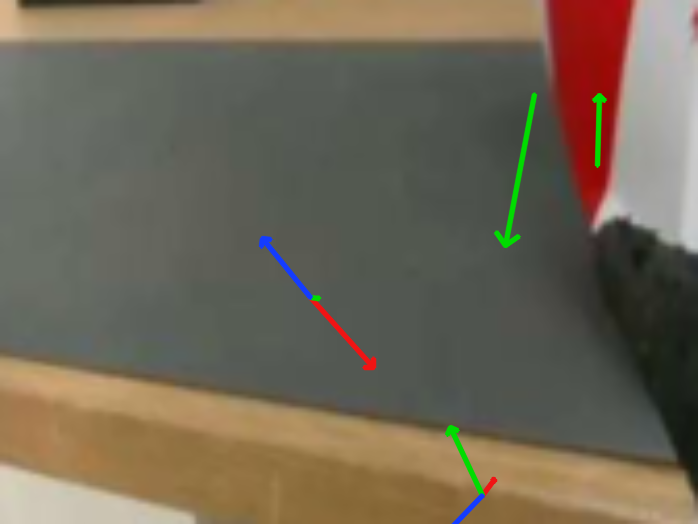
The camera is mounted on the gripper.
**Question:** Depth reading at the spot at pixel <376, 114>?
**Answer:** The spot at pixel <376, 114> has a depth from the camera of 48.1 centimeters.

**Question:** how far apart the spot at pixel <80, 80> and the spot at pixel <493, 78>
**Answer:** Between the spot at pixel <80, 80> and the spot at pixel <493, 78>, the distance is 27.1 centimeters.

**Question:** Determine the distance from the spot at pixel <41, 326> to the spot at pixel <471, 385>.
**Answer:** The segment joining the spot at pixel <41, 326> and the spot at pixel <471, 385> has a length of 14.8 centimeters.

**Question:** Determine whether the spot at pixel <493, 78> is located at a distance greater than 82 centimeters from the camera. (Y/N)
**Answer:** N.

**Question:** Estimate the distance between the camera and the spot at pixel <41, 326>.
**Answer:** The distance from the camera to the spot at pixel <41, 326> is 28.7 centimeters.

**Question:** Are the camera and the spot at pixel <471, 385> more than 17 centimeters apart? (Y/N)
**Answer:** Y.

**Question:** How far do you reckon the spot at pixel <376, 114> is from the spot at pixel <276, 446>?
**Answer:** The distance of the spot at pixel <376, 114> from the spot at pixel <276, 446> is about 26.4 centimeters.

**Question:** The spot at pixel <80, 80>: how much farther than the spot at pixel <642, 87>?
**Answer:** Depth-wise, the spot at pixel <80, 80> exceeds the spot at pixel <642, 87> by 31.9 centimeters.

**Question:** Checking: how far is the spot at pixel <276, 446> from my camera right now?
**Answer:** The depth of the spot at pixel <276, 446> is 24.0 centimeters.

